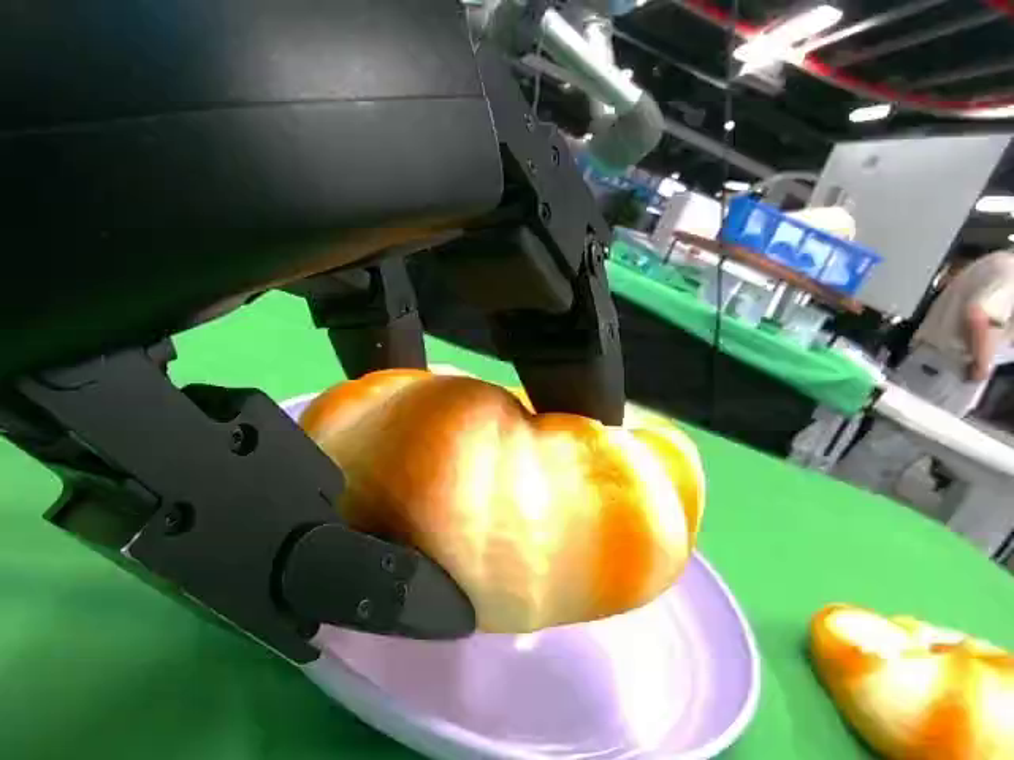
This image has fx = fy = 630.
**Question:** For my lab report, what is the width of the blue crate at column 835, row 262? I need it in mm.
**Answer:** 63 millimeters

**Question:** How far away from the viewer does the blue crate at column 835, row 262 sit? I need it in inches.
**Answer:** 36.1 inches

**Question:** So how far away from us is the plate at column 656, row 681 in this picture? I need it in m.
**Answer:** 0.211 meters

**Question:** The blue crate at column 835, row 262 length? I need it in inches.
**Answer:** 8.6 inches

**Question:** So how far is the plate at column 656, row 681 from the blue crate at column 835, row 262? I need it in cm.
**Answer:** 87.1 centimeters

